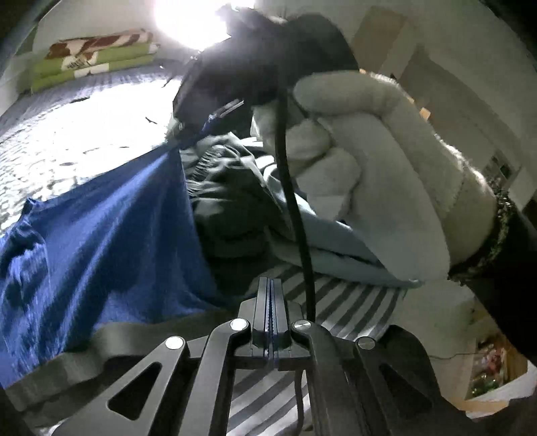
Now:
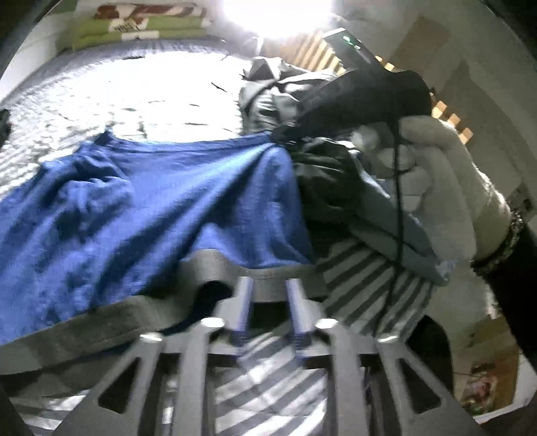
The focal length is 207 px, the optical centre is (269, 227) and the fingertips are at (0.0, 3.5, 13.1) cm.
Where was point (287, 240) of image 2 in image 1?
[189, 288]
